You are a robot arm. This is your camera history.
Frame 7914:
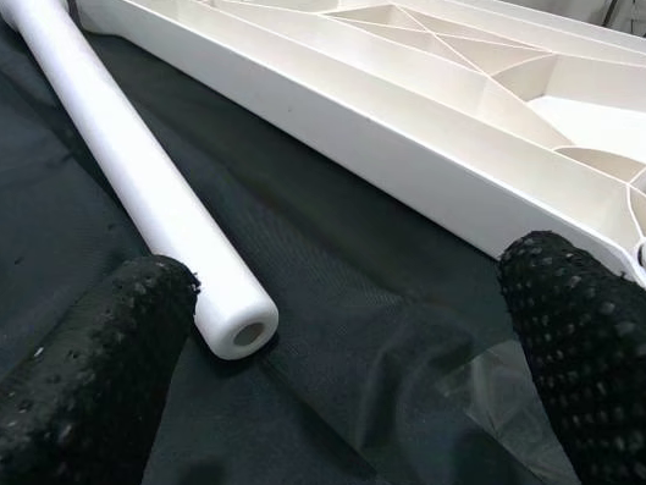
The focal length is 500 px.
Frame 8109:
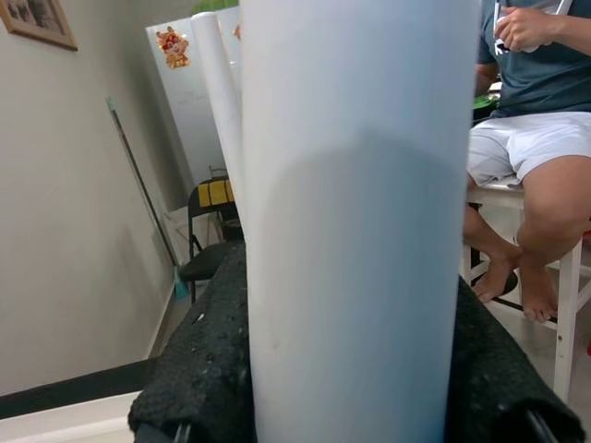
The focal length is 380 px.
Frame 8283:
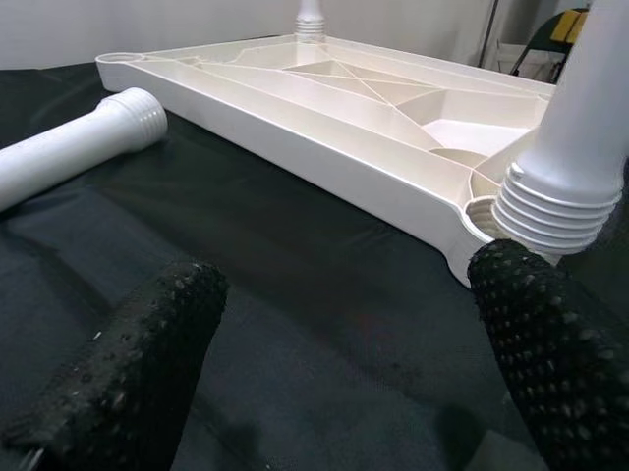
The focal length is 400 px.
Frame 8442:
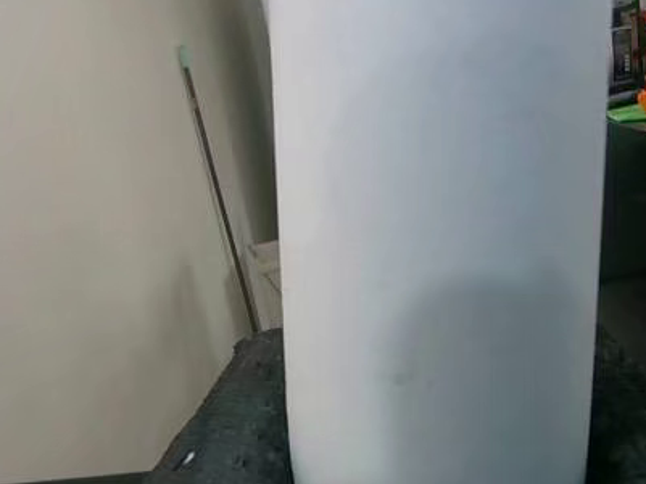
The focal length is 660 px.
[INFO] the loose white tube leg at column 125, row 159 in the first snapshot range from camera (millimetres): 220
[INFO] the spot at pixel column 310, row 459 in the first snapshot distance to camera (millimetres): 146
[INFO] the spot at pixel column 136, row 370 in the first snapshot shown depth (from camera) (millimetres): 71
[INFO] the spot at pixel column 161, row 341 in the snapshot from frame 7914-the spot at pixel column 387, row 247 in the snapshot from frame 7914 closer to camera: spot at pixel column 161, row 341 in the snapshot from frame 7914
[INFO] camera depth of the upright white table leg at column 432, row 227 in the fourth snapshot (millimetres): 55
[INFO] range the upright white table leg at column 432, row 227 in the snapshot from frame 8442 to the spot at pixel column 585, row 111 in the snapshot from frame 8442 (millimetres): 18
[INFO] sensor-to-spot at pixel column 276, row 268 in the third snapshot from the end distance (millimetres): 60
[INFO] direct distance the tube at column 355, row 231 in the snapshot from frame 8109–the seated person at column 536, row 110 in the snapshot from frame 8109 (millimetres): 1173
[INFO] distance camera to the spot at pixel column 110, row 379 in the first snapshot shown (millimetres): 65
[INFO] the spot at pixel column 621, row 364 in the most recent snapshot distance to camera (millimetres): 72
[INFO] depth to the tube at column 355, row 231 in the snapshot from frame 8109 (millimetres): 59
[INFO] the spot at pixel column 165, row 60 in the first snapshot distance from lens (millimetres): 374
